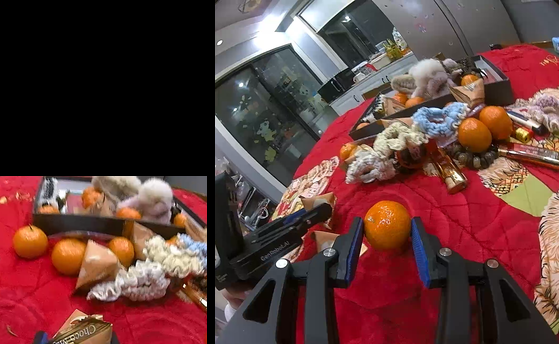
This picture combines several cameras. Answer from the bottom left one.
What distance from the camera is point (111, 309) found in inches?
7.26

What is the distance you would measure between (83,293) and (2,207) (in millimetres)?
243

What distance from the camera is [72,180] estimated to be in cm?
41.3

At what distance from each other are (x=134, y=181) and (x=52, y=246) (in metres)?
0.205

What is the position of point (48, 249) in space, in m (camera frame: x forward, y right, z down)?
(0.238, -0.069, -0.014)

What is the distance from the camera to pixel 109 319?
0.175 metres

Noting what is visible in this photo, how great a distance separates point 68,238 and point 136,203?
0.154 meters

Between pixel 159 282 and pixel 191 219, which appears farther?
pixel 191 219

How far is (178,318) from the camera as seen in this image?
19.3cm

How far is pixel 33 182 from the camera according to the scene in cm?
45.7

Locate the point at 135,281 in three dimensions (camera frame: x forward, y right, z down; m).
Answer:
(0.165, 0.027, 0.018)

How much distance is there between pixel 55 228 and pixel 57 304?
114 mm

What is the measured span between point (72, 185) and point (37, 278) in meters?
0.287

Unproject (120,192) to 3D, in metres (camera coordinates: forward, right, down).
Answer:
(0.346, 0.035, -0.125)

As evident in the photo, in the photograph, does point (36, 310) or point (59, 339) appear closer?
point (59, 339)

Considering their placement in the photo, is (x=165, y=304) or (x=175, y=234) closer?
(x=165, y=304)

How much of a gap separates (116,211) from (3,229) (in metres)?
0.184

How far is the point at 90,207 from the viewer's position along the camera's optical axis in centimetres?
29.0

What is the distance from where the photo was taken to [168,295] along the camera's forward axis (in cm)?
21.8

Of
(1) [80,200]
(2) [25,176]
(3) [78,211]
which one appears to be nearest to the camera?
(3) [78,211]

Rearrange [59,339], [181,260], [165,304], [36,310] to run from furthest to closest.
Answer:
[165,304], [181,260], [36,310], [59,339]

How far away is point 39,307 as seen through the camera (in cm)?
16.8

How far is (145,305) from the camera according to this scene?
0.645 ft
